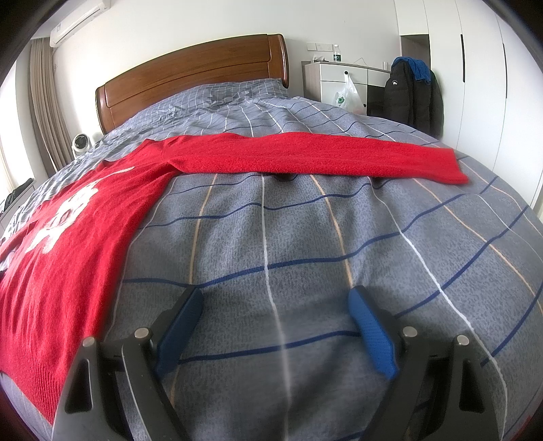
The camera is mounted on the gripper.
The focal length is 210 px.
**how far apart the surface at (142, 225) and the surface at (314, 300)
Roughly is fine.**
~5 inches

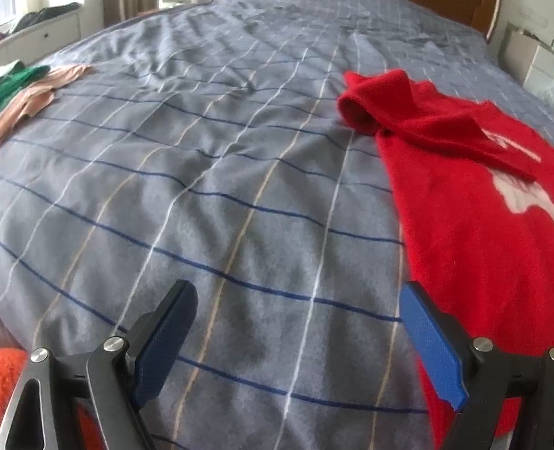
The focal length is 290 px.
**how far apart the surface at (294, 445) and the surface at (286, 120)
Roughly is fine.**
~10 inches

